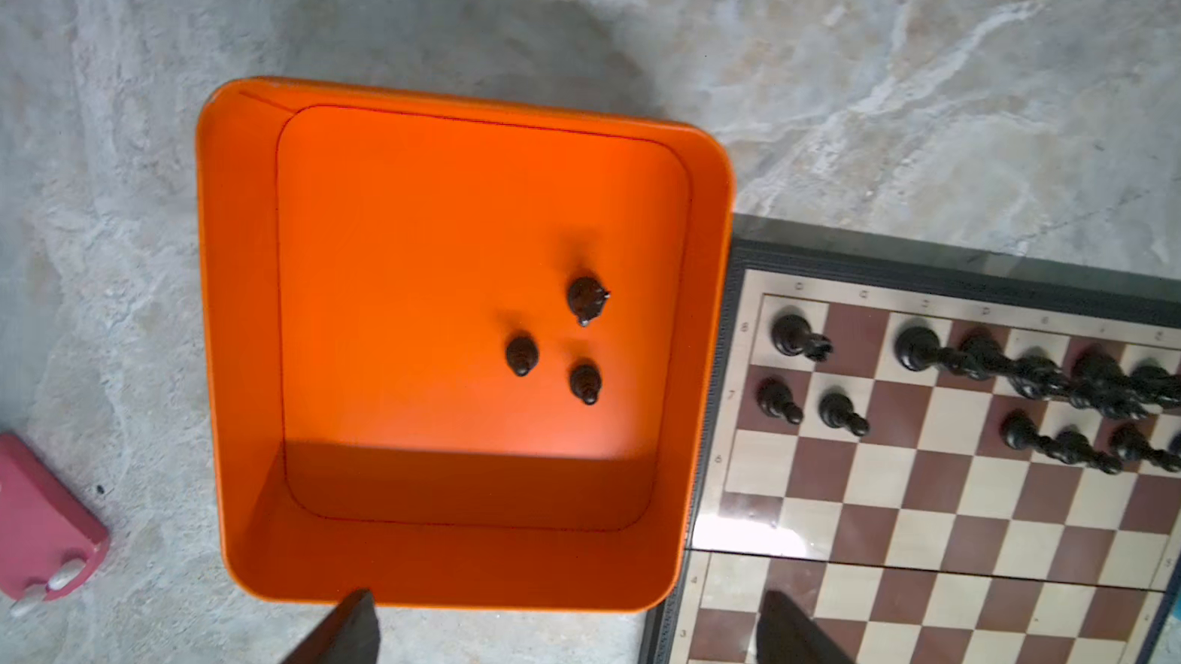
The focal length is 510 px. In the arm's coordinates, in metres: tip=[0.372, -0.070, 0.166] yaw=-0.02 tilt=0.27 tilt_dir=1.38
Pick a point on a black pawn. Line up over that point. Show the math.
Black pawn: pixel (839, 415)
Spot straight below the gripper: (545, 369)
Error right in the image: about 0.134 m
Error up in the image: about -0.016 m
Image right, in the arm's axes = (cos(yaw), sin(yaw)) = (cos(-0.02), sin(-0.02)) = (1.000, -0.020)
Image up, in the arm's axes = (-sin(yaw), cos(yaw)) = (0.020, 1.000)
Move = error right * image right + error up * image up = 0.134 * (1.000, -0.020) + (-0.016) * (0.020, 1.000) = (0.134, -0.019) m
New position = tip + move = (0.372, -0.070) + (0.134, -0.019) = (0.506, -0.089) m
Distance to move = sqrt(0.134^2 + (-0.019)^2) = 0.135 m
Lined up already (within 0.02 m)? 0.135 >= 0.02, so no
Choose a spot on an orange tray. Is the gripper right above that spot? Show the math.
Orange tray: pixel (408, 221)
Spot straight below the gripper: (545, 369)
Error right in the image: about -0.061 m
Error up in the image: about 0.065 m
Image right, in the arm's axes = (cos(yaw), sin(yaw)) = (cos(-0.02), sin(-0.02)) = (1.000, -0.020)
Image up, in the arm's axes = (-sin(yaw), cos(yaw)) = (0.020, 1.000)
Move = error right * image right + error up * image up = -0.061 * (1.000, -0.020) + 0.065 * (0.020, 1.000) = (-0.060, 0.066) m
New position = tip + move = (0.372, -0.070) + (-0.060, 0.066) = (0.312, -0.004) m
Distance to move = sqrt((-0.060)^2 + 0.066^2) = 0.089 m
Lined up (within 0.02 m)? 0.089 >= 0.02, so no
